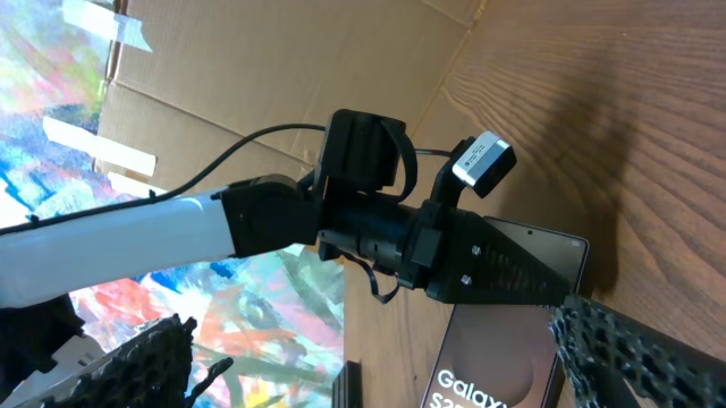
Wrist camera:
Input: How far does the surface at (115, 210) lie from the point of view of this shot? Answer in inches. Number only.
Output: 10.7
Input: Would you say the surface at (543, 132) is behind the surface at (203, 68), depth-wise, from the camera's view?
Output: nope
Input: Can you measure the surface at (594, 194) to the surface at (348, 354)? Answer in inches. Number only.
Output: 19.7
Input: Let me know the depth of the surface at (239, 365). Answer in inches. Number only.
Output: 44.6
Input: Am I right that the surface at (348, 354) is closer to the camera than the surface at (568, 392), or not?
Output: nope
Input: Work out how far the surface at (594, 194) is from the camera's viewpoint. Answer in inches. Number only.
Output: 11.0
